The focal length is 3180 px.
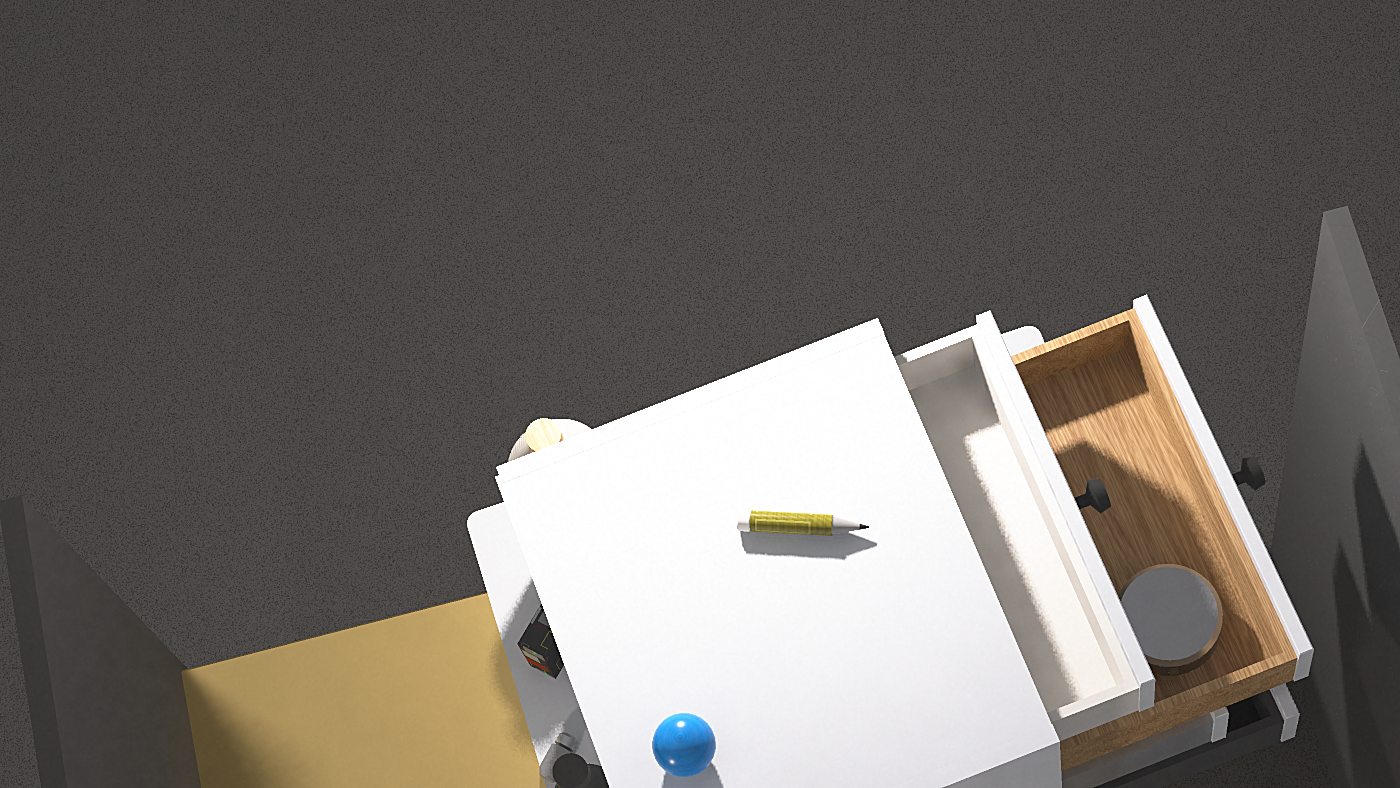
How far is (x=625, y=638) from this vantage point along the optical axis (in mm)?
2400

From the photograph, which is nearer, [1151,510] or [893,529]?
[893,529]

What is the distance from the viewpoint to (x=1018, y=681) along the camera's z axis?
2352 millimetres

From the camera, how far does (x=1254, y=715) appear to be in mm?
2696

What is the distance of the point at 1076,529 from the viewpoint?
240.6 cm

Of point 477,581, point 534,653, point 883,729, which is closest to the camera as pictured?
point 883,729

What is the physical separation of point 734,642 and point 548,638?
47.6 cm

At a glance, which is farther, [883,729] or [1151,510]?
[1151,510]

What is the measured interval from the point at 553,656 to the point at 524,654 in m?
0.028

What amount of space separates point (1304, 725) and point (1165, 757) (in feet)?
2.848

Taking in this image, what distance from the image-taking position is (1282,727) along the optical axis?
264.9 cm

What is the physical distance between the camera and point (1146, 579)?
252.2 cm

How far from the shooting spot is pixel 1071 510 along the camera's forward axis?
2412 mm

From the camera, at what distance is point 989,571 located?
2.479 meters

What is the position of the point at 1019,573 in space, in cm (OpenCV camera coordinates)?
(24.9, 14.0, 247.6)

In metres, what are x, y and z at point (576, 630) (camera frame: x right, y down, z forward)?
(-0.094, 0.179, 2.407)

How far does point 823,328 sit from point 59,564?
1275 millimetres
